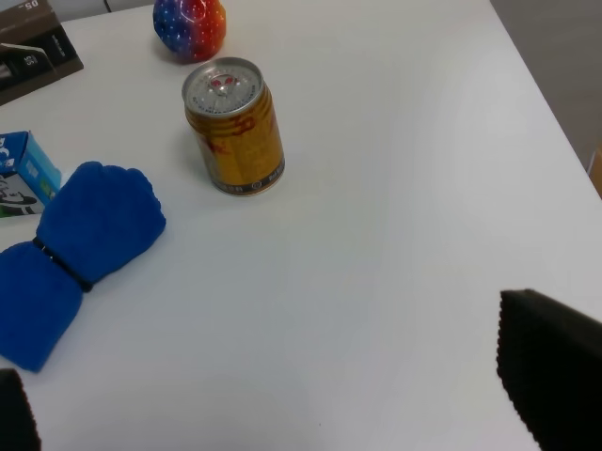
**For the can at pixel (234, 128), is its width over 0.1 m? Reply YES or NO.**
NO

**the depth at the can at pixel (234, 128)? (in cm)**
~40.8 cm

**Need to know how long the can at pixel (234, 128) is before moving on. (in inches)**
~4.3 in

